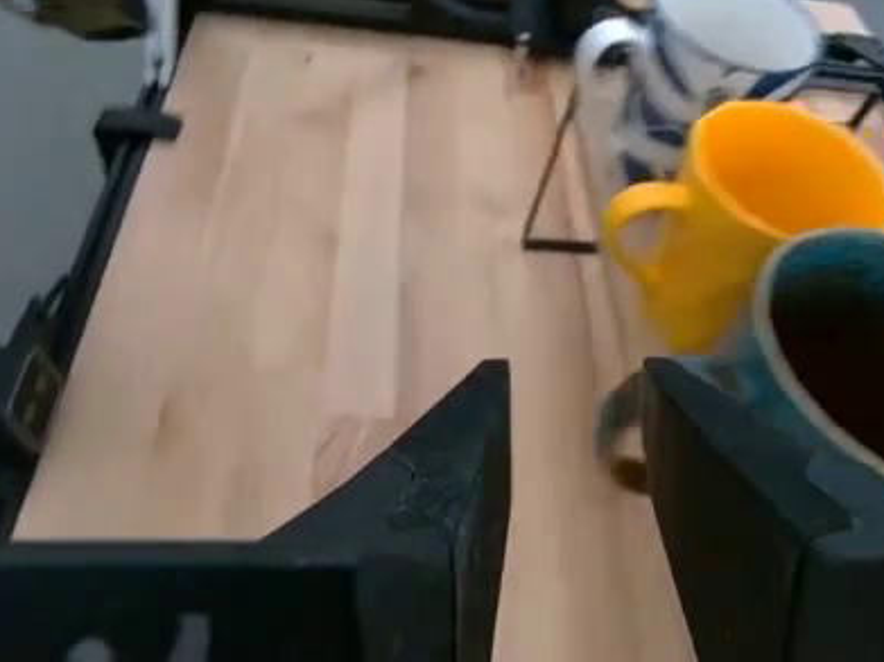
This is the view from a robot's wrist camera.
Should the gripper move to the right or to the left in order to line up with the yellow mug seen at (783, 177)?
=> right
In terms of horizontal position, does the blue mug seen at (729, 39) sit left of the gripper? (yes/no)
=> no
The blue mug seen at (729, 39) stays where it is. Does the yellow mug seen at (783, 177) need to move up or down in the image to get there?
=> up
